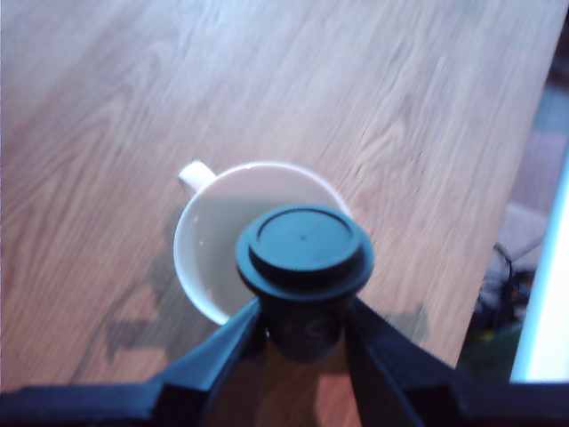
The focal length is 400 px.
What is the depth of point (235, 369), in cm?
9.2
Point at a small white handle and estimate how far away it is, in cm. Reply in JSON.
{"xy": [194, 173], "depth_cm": 20.4}
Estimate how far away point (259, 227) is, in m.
0.097
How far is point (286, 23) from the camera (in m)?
0.334
